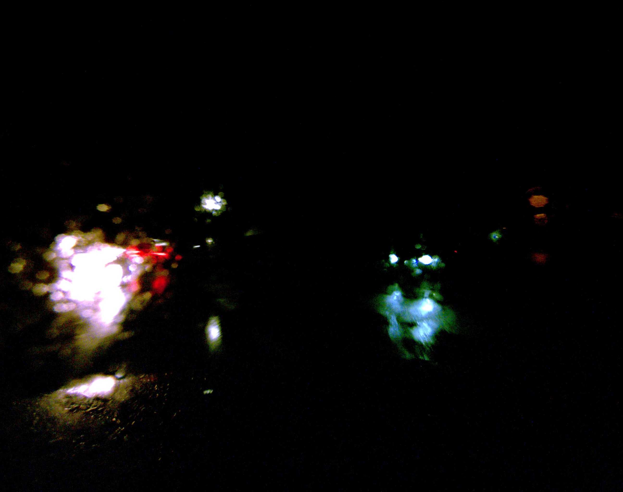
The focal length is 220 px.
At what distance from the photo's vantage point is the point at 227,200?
161 feet

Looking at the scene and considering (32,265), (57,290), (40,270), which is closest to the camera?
(57,290)

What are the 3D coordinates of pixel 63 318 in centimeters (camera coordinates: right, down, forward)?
(-591, 167, 520)

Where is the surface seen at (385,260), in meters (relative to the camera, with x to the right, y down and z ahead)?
(6.58, 1.06, 19.88)

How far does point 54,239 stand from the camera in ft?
140

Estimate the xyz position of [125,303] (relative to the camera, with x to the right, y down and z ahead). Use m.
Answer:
(-5.61, 1.66, 6.54)

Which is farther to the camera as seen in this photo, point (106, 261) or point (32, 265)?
point (32, 265)

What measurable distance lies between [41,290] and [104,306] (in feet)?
17.2

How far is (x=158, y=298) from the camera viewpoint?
7100mm

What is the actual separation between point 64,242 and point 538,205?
87211 mm

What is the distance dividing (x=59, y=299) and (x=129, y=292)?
1.72m

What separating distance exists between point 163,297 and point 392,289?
8.01 meters

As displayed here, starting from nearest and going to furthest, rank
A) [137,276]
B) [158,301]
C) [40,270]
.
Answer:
1. [158,301]
2. [137,276]
3. [40,270]

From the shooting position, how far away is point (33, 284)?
9.95 meters

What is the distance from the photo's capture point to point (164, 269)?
15722 millimetres

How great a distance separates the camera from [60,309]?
591 centimetres

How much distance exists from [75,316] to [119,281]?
20.9 feet

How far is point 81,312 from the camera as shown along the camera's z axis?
5698 mm

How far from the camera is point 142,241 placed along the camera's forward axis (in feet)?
115

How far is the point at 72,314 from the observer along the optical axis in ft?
18.1

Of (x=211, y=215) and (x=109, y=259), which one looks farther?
(x=211, y=215)

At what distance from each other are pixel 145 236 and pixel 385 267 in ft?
125

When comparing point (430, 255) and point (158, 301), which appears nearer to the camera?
point (158, 301)
